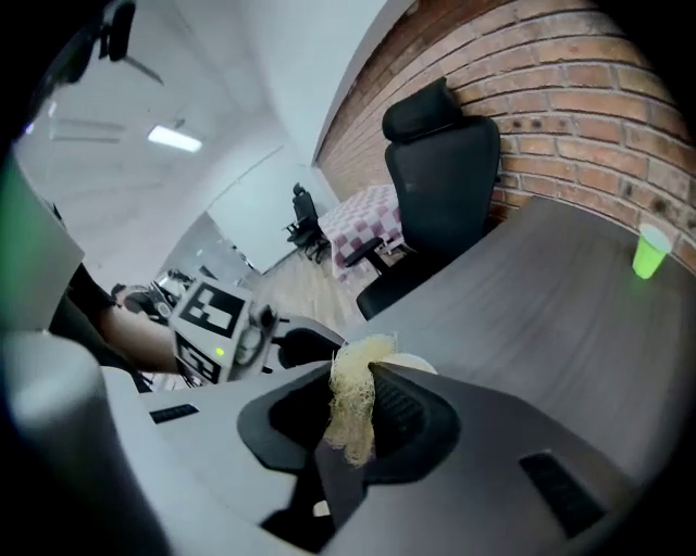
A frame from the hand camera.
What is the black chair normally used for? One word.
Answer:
Sitting
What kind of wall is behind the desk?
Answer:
The wall behind the desk is made of reddish-brown brick.
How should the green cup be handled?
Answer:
Grip it gently around its sides and keep it upright so it doesn't get crushed or tip over.
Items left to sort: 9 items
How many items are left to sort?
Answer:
9 items are left.
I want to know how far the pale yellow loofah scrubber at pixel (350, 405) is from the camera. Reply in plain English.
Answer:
The pale yellow loofah scrubber at pixel (350, 405) is at a depth of 9.6 centimetres.
